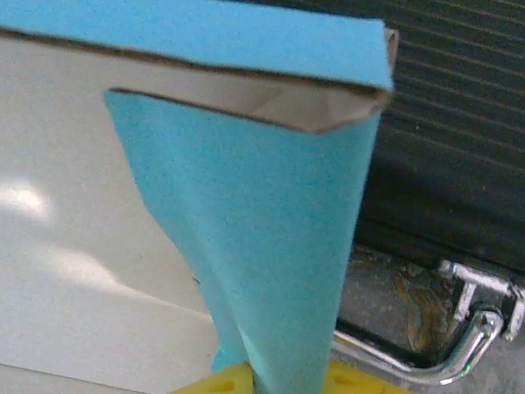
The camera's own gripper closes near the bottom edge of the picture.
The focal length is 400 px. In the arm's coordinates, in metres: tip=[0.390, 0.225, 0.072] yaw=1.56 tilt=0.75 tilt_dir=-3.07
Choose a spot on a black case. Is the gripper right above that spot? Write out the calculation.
Black case: at (482, 139)
Spot straight below the gripper: (283, 383)
Gap right in the image: about 0.049 m
Gap up in the image: about 0.055 m
Image right, in the arm's axes = (cos(yaw), sin(yaw)) = (cos(1.56), sin(1.56)) = (0.011, 1.000)
Image up, in the arm's axes = (-sin(yaw), cos(yaw)) = (-1.000, 0.011)
Move = gap right * image right + gap up * image up = 0.049 * (0.011, 1.000) + 0.055 * (-1.000, 0.011) = (-0.054, 0.050) m
New position = tip + move = (0.390, 0.225) + (-0.054, 0.050) = (0.336, 0.275) m
Length of the move = sqrt((-0.054)^2 + 0.050^2) = 0.074 m
Lined up (within 0.02 m)? 0.074 >= 0.02, so no
